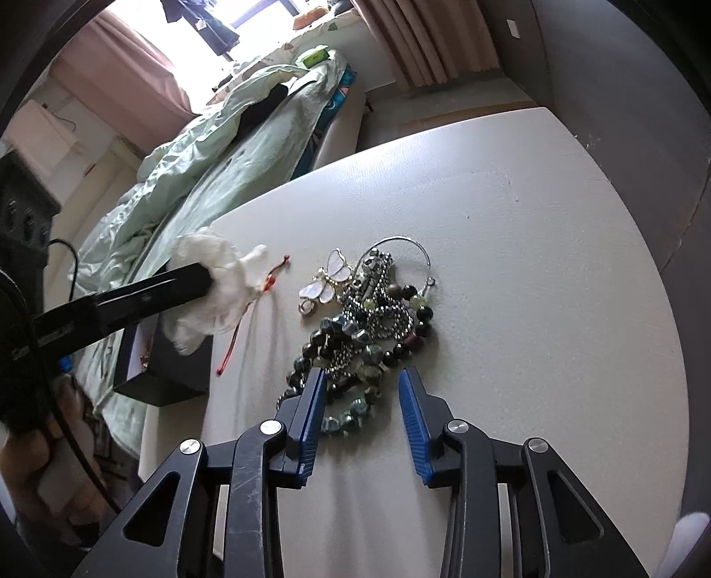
the white table seen at (x=533, y=267) camera range:
11.4 centimeters
distance camera to point (x=443, y=184):
16.6 centimeters
depth of point (x=261, y=102):
57.0 centimeters
distance camera to the butterfly pendant seen at (x=327, y=280):
17.2 centimeters
more distant of point (x=249, y=324) / point (x=508, y=214):
Point (x=249, y=324)
front-most of point (x=169, y=356), point (x=351, y=463):
Point (x=351, y=463)
point (x=216, y=303) camera depth:
12.5 centimeters
